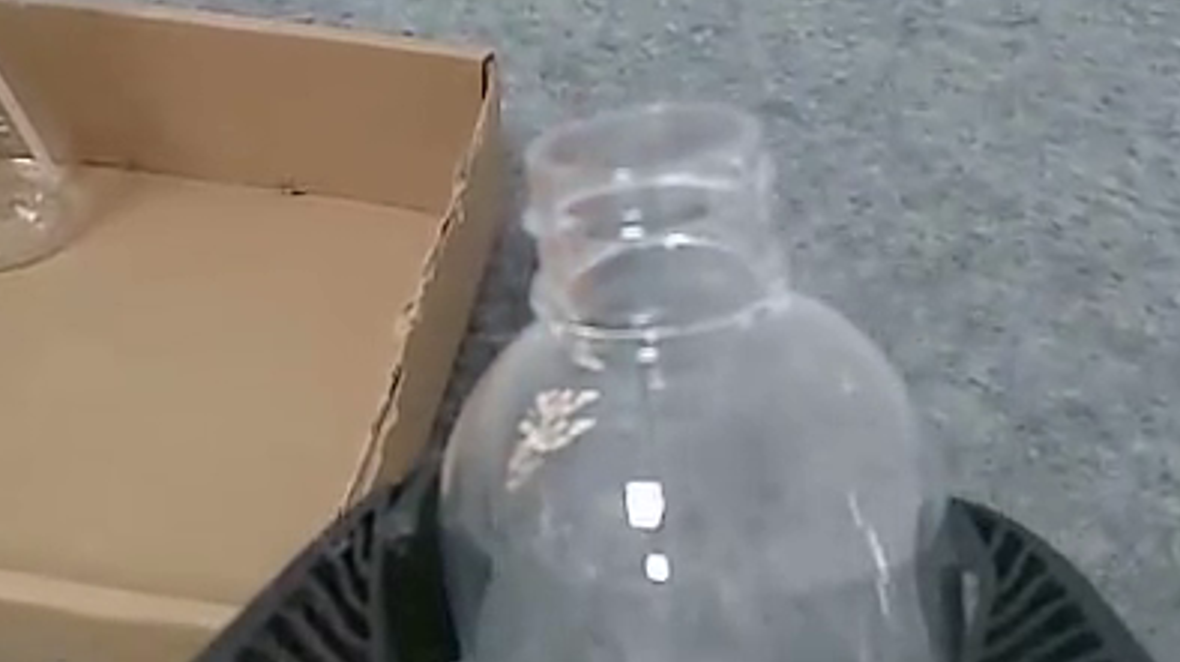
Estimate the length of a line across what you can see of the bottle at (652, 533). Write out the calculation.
Physical size ≈ 4.2 cm
Edges: (444, 533), (932, 533)
Size in the image = 932 - 444 = 488 px
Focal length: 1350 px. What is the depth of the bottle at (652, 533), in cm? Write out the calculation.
Distance from the camera = focal length · physical size / size in the image = 1350 · 4.2 / 488 = 11.6 cm
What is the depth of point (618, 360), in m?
0.115
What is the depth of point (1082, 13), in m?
0.444
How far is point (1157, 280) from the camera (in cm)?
36.0
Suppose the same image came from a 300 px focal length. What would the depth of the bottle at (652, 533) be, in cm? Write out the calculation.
Distance from the camera = focal length · physical size / size in the image = 300 · 4.2 / 488 = 2.6 cm
